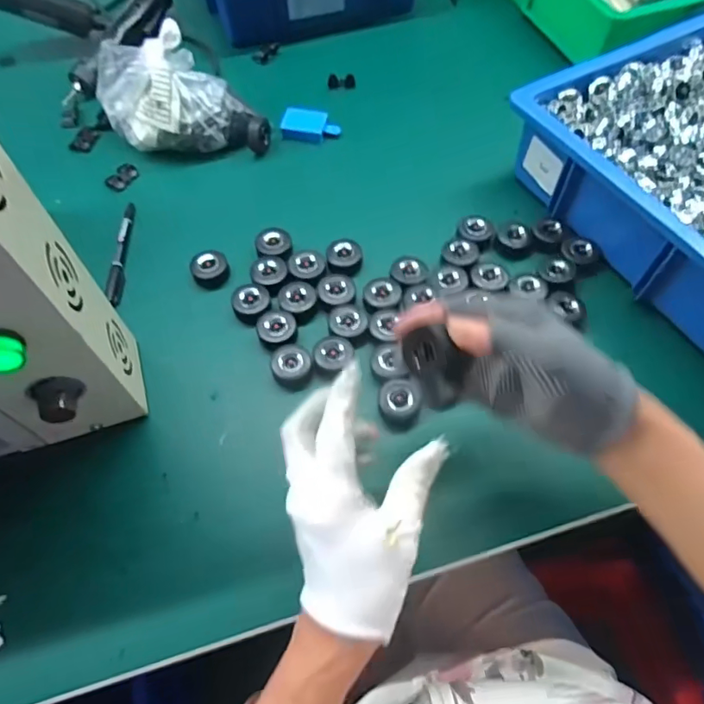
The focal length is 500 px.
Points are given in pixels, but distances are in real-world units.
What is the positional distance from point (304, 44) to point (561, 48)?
0.344 meters

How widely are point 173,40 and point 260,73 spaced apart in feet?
0.492

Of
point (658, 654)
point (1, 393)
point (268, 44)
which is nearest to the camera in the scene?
point (1, 393)

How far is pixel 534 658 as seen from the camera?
0.430 metres

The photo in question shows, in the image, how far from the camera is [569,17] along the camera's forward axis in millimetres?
681

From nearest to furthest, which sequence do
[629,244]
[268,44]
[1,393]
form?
[1,393]
[629,244]
[268,44]

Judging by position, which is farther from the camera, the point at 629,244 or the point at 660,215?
the point at 629,244

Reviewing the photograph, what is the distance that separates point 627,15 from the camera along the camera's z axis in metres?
0.619

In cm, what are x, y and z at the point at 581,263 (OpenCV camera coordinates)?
(22.5, -8.4, 50.7)

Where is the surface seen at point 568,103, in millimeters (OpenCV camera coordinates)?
(217, -246, 531)

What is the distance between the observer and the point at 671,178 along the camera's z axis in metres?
0.505

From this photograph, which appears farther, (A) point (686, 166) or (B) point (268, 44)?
(B) point (268, 44)

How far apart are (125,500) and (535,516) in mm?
340

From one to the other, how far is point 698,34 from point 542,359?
533 mm

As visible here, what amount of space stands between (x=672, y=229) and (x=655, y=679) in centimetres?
53.4

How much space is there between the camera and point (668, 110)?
1.712 feet

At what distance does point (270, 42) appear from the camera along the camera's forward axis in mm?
726

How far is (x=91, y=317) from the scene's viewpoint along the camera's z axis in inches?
14.60

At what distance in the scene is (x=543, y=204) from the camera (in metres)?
0.554

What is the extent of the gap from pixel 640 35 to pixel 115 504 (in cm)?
76.1

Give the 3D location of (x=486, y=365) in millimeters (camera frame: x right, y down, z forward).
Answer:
(93, 11, 351)

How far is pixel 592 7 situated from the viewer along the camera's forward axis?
2.112 feet

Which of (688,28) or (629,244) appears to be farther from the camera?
(688,28)
